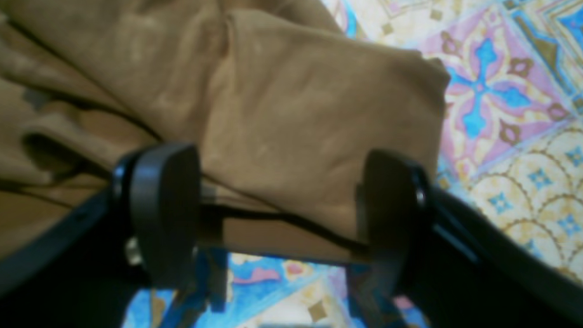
the spot at (x=482, y=163) depth (from camera): 19.0cm
distance from the spot at (x=580, y=118) to the spot at (x=463, y=298): 19.6cm
distant one of the spot at (x=473, y=286), the spot at (x=274, y=299): the spot at (x=274, y=299)
depth reading for the spot at (x=463, y=298): 7.2cm
